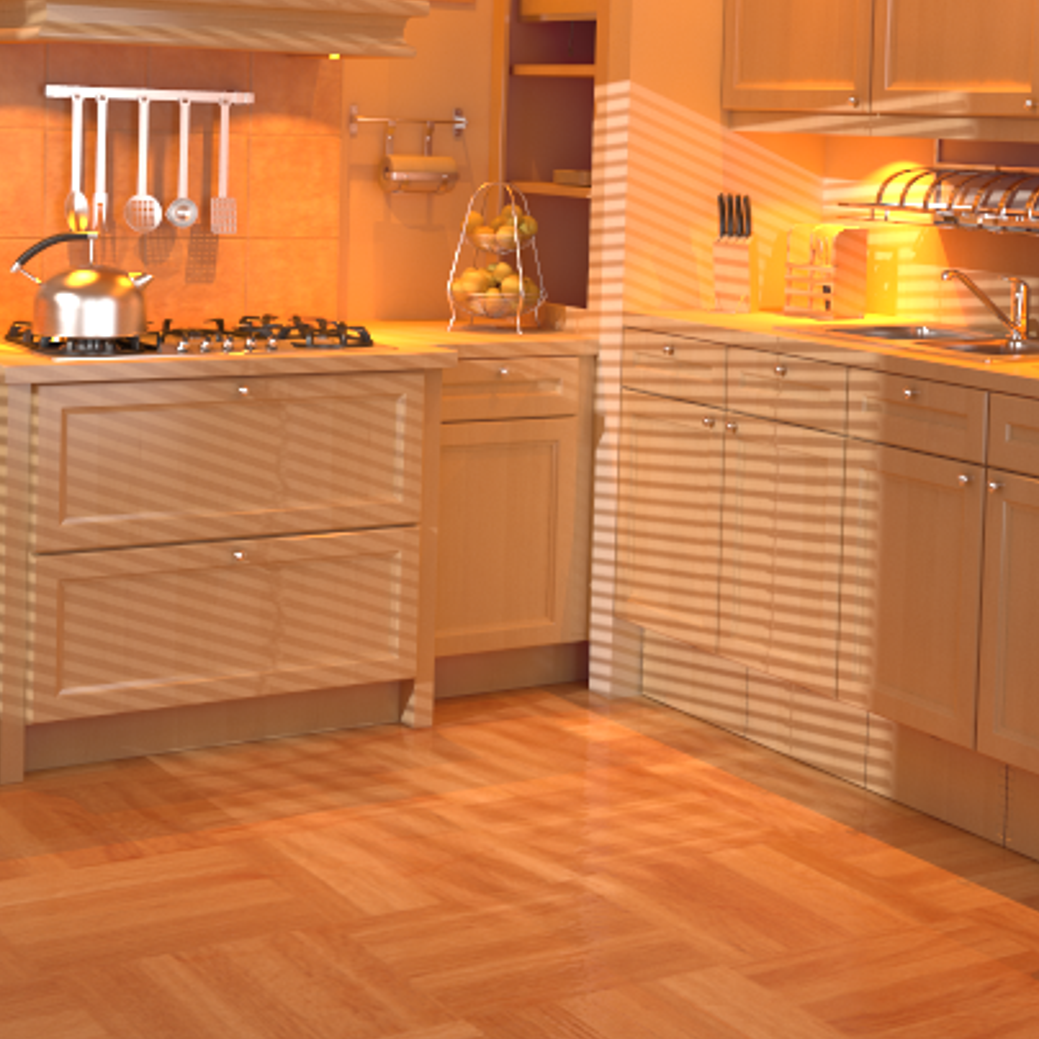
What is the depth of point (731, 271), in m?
5.576
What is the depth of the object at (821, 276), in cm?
557.4
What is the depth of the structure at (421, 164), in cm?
591.8
